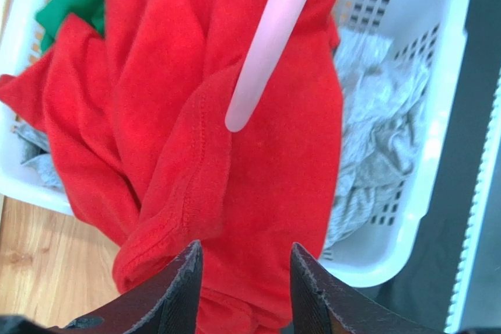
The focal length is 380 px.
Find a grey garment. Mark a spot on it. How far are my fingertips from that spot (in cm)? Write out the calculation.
Where the fingertips would meet: pixel (245, 251), depth ≈ 14.9 cm
Grey garment: pixel (383, 84), depth ≈ 27.2 cm
Forward = object depth - fingertip depth = 27.2 - 14.9 = 12.3 cm
Right of the fingertips ≈ 9.9 cm
Down from the fingertips ≈ -10.4 cm
Straight-line distance = sqrt(forward^2 + right^2 + down^2) = sqrt(12.3^2 + 9.9^2 + (-10.4)^2) = 18.9 cm
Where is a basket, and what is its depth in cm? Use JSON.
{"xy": [417, 16], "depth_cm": 31.8}
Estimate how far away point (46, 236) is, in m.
0.404
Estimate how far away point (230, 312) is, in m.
0.237
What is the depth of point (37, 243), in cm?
40.4
